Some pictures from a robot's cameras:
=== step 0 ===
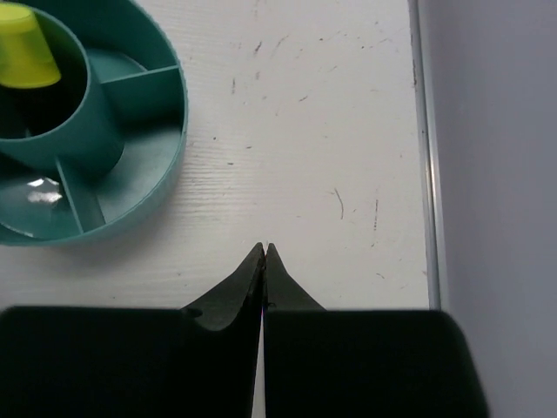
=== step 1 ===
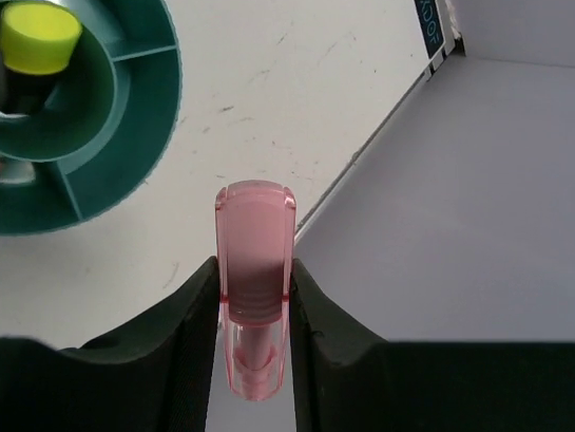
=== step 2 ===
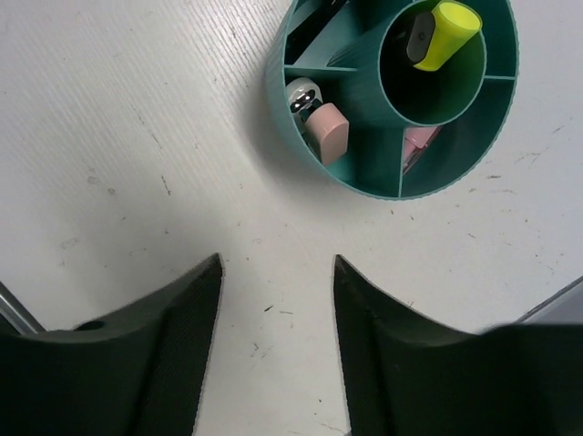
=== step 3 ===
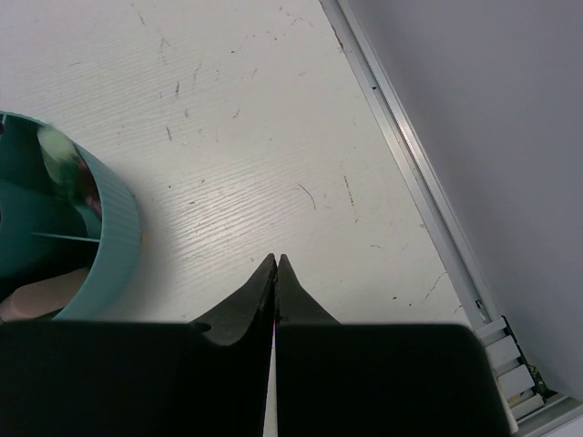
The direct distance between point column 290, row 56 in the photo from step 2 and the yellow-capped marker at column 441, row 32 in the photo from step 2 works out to 9.7 centimetres.
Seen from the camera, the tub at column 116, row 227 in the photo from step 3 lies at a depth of 23.2 centimetres.
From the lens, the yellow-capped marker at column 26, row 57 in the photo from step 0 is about 15.1 centimetres away.
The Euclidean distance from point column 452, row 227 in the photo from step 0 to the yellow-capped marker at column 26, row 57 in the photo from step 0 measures 37.5 centimetres.
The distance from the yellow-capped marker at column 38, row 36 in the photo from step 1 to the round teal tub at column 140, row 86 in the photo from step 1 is 10.7 centimetres.
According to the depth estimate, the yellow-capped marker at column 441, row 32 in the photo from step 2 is 17.4 centimetres from the camera.
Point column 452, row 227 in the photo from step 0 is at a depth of 36.1 centimetres.
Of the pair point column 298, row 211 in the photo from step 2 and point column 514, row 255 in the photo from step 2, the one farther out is point column 514, row 255 in the photo from step 2.
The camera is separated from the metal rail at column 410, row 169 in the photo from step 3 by 34.4 centimetres.
